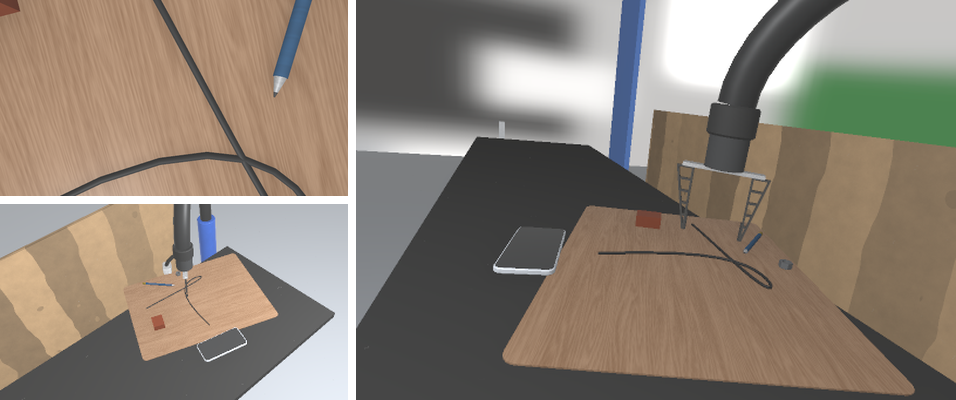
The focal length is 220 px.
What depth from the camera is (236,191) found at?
145 mm

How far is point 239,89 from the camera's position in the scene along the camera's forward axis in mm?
140

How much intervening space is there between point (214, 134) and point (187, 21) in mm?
74

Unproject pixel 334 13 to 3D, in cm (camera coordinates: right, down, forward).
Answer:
(9.9, -5.2, 13.4)

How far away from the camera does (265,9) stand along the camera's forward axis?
0.444 feet

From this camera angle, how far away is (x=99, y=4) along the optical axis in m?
0.139

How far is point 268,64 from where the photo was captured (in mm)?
138

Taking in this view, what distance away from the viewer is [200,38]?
138mm

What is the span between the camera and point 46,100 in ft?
0.477

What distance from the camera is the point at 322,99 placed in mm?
138

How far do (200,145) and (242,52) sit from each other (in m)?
0.066

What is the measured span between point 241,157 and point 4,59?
168 mm

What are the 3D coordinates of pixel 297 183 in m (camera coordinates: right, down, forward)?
(0.081, 0.056, 0.143)

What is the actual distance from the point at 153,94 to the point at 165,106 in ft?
0.035

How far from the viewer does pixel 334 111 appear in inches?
5.45

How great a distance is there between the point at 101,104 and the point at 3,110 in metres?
0.068

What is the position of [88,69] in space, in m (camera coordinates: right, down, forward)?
(-0.056, -0.019, 0.143)

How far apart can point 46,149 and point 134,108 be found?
0.067 m
